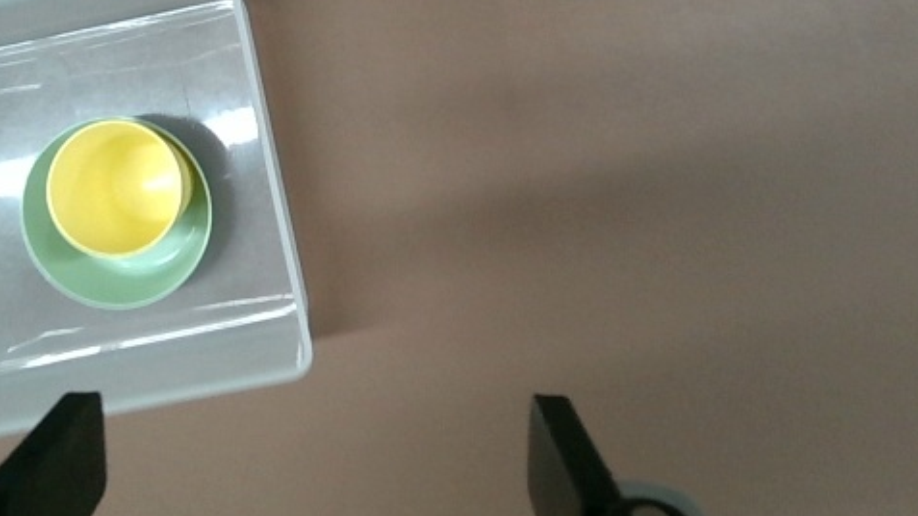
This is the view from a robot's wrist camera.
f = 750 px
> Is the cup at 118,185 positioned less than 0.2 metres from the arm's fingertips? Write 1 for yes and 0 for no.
0
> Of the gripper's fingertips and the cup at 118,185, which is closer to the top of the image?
the cup at 118,185
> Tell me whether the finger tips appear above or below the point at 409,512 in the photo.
above
